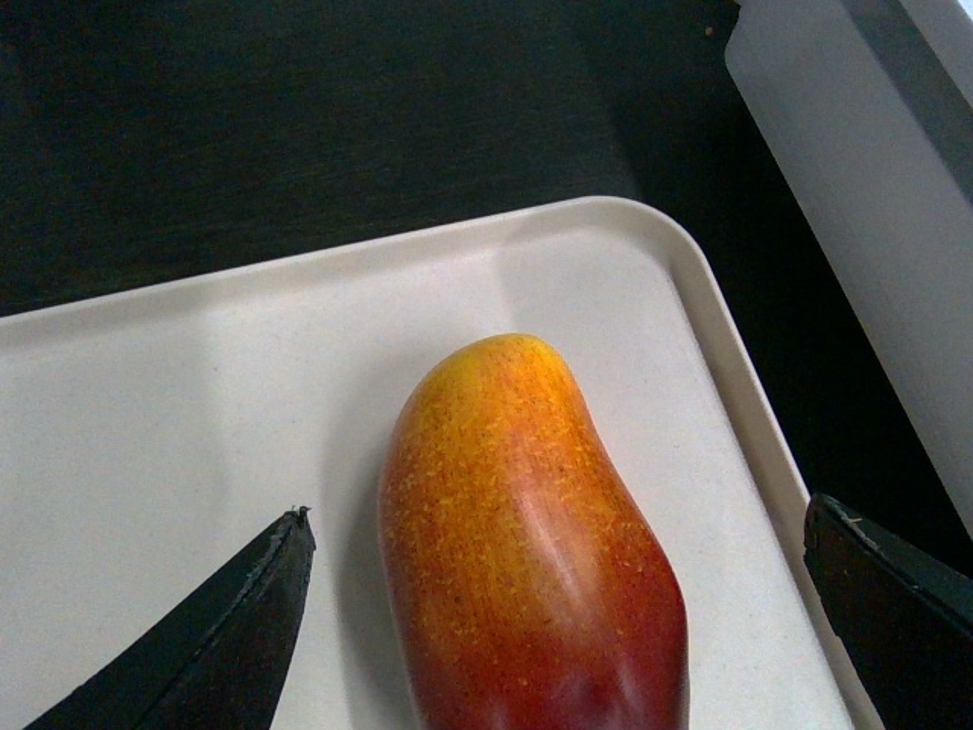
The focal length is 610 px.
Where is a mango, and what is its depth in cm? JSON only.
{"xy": [531, 563], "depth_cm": 11.8}
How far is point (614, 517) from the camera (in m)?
0.128
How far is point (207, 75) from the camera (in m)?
0.242
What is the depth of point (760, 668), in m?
0.161
